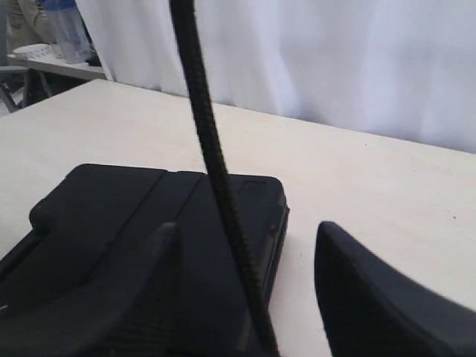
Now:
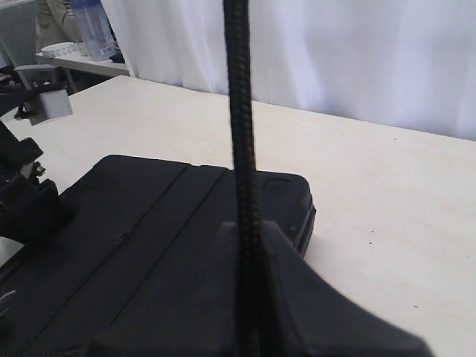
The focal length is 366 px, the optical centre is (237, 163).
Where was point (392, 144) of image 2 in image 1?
[363, 149]
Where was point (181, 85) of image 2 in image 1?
[160, 89]
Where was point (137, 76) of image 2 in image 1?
[114, 80]
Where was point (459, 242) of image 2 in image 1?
[423, 240]
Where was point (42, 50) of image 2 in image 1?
[14, 51]
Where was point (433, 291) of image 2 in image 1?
hidden
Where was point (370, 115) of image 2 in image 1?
[343, 121]
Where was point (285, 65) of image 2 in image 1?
[262, 73]
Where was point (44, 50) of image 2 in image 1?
[17, 51]
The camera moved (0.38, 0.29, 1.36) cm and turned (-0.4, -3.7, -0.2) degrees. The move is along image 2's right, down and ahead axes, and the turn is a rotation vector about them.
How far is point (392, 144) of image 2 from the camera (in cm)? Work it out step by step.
In image 1: (363, 149)
Lens distortion: small
With the camera's turn undone = (363, 149) rotated by (0.4, 3.7, 0.2) degrees = (390, 147)
Disparity in y = 147 - 144 = 3 px, too small to triangulate
Depth by eye ~ 44.9 cm
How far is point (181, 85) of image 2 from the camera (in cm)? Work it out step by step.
In image 1: (160, 89)
Lens distortion: small
With the camera's turn undone = (160, 89) rotated by (0.4, 3.7, 0.2) degrees = (185, 87)
Disparity in x = 185 - 181 = 4 px, too small to triangulate
Depth by eye ~ 72.5 cm
